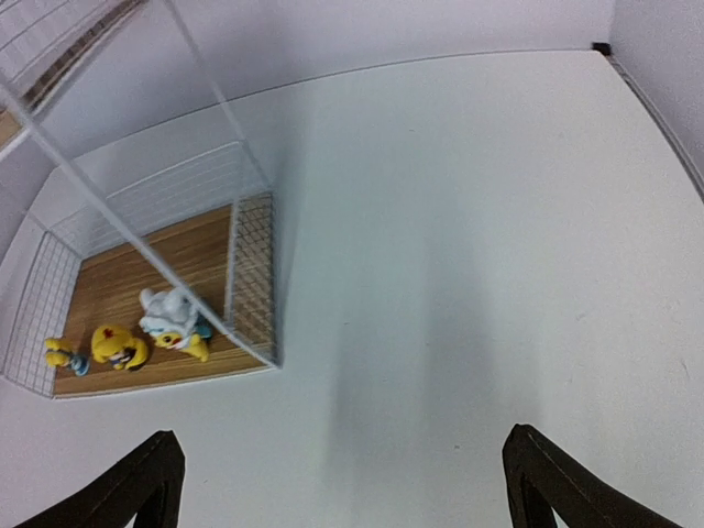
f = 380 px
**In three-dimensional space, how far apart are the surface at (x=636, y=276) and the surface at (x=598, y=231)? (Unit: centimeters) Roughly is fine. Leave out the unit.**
5

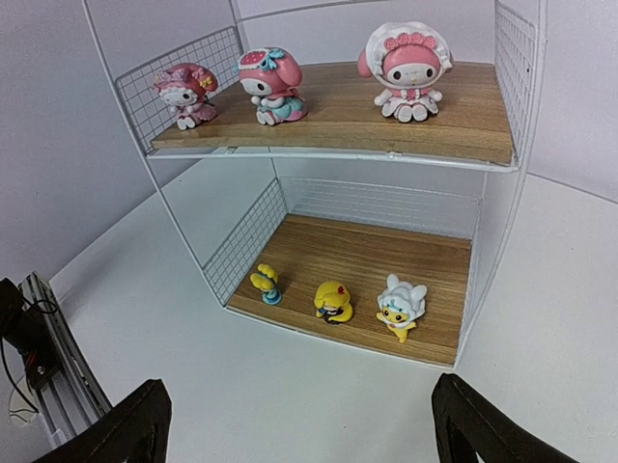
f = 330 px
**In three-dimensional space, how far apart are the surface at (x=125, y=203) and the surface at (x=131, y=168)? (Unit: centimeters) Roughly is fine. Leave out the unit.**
8

